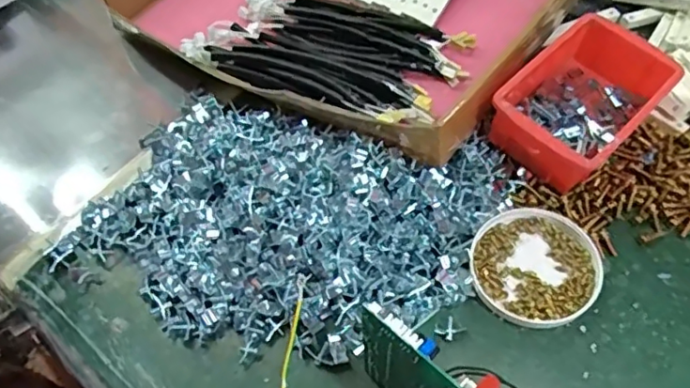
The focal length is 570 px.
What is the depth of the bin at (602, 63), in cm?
50.1
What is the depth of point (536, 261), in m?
0.458
